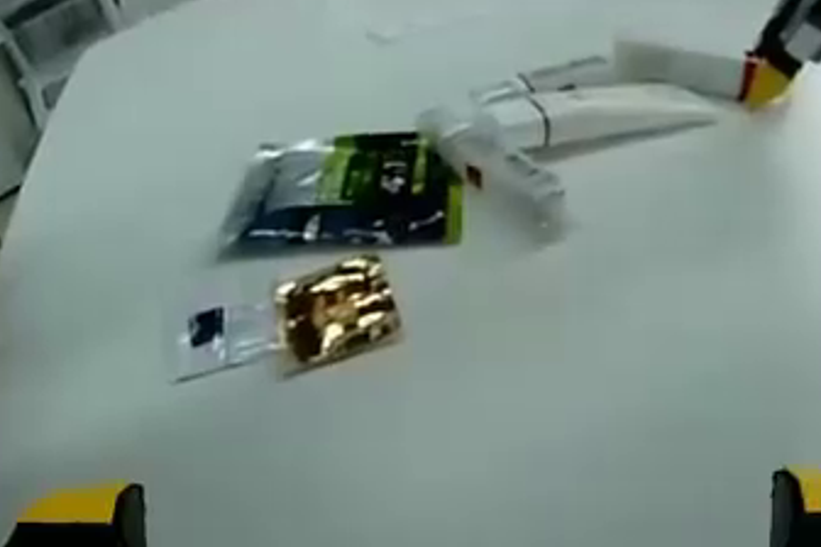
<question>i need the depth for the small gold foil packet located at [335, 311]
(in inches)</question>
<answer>It's 10.4 inches away.</answer>
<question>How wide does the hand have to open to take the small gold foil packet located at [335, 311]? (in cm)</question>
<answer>Probably around 6.3 centimeters.</answer>
